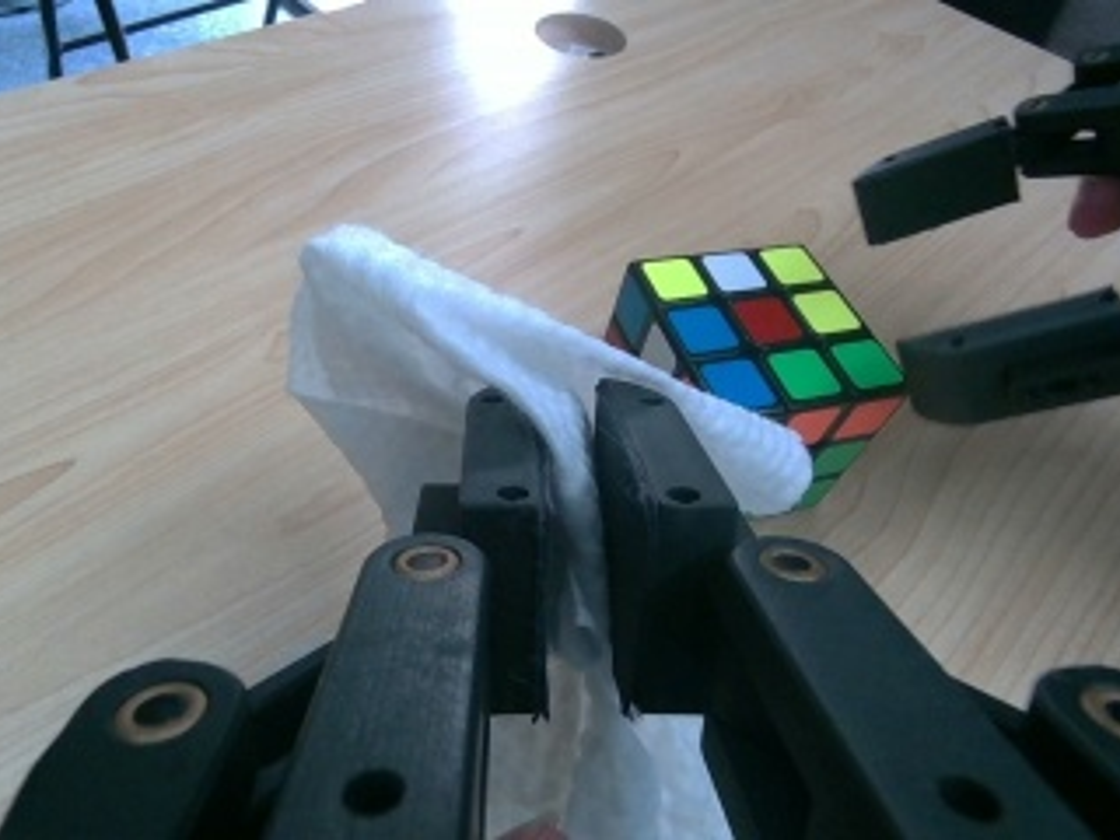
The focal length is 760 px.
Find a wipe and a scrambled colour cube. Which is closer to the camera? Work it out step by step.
Wipe: pixel (407, 337), depth ≈ 10.7 cm
Scrambled colour cube: pixel (736, 316), depth ≈ 19.3 cm
Depths: 10.7 < 19.3
Closer to the camera: wipe
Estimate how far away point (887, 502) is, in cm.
23.4
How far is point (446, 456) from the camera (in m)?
0.120
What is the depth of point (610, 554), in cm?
8.7
